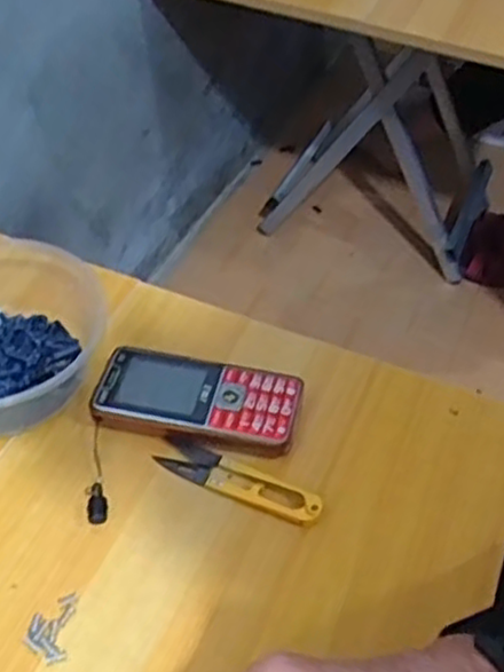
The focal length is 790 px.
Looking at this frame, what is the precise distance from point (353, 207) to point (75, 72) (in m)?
0.688

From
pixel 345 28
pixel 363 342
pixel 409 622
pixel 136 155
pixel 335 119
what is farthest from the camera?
pixel 335 119

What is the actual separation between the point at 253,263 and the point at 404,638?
1037 mm

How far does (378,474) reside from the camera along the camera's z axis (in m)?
0.480

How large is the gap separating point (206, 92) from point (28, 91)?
0.488m

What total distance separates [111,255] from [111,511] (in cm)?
75.9

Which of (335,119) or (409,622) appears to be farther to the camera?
(335,119)

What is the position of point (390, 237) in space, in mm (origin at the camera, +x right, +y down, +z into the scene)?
(258, -184, 1458)

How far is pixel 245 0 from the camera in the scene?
974 millimetres

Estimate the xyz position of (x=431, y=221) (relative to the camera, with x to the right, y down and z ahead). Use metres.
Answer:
(0.304, -0.194, 1.318)

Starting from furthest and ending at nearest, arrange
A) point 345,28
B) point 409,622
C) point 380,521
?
1. point 345,28
2. point 380,521
3. point 409,622

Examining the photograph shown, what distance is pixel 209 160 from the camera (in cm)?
140.9

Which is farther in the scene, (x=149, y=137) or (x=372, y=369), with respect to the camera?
(x=149, y=137)

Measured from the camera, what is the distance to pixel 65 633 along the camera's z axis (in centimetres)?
40.8

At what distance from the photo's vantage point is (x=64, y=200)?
3.336 feet

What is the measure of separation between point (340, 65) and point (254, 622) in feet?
3.813

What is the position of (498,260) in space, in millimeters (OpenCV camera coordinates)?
(423, -130, 1325)

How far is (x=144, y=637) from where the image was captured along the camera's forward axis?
0.408 metres

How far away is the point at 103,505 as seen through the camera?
45.5 centimetres

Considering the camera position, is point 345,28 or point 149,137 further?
point 149,137

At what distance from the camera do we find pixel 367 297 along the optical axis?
4.493 ft

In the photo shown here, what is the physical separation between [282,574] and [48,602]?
124mm

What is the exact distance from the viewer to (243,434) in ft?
1.576
